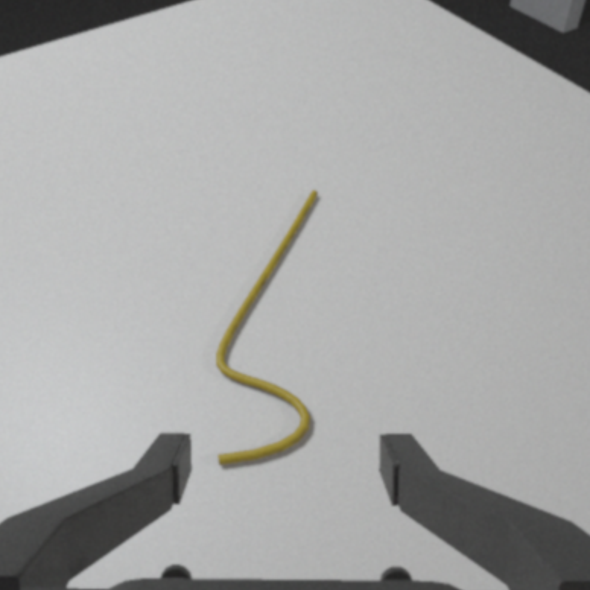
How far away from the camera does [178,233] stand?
44.8cm

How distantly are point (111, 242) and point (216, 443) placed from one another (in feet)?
0.663

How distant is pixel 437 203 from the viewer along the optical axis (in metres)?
0.447

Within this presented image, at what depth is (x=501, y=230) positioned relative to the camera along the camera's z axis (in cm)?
42.2

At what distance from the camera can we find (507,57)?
1.909ft

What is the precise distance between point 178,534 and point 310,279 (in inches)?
7.46

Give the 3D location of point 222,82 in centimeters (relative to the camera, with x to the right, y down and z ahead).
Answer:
(-7.7, -22.3, 59.9)

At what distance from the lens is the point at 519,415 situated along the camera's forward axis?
0.325m

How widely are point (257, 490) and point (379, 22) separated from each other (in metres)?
0.557

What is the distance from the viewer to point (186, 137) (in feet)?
1.761

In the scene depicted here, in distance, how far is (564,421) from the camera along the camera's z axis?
32.1 centimetres

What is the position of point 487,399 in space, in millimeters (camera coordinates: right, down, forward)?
(110, 60, 333)

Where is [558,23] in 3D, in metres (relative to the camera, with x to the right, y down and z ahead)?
(1.038, -1.072, 2.313)

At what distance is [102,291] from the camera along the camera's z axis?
413 mm

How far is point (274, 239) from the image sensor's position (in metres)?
0.435
